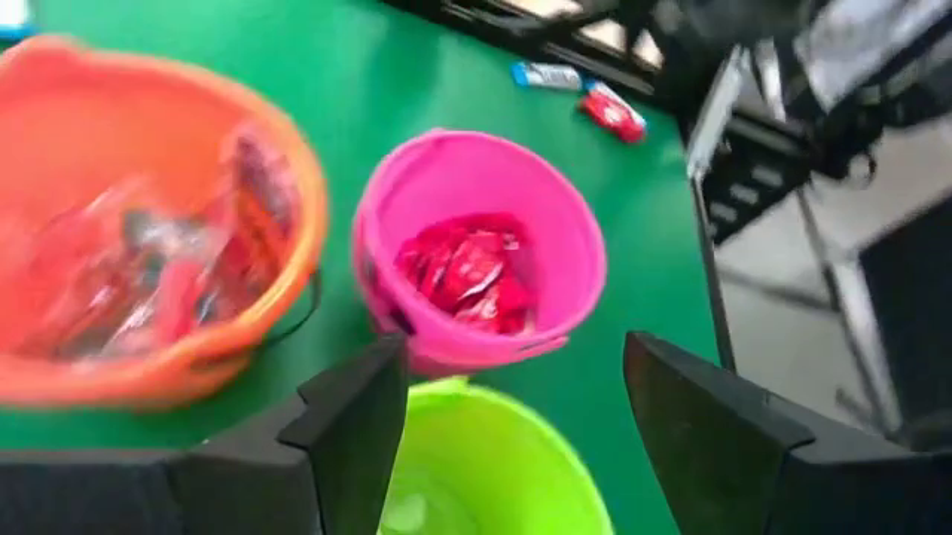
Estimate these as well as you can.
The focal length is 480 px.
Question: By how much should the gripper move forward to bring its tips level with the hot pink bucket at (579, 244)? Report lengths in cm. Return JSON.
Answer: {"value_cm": 21.1}

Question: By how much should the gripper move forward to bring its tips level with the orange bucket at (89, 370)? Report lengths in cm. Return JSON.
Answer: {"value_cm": 4.6}

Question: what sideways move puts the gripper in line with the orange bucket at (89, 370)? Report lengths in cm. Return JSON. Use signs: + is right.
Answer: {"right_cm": -14.5}

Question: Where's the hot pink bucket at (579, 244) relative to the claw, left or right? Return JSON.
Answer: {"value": "right"}

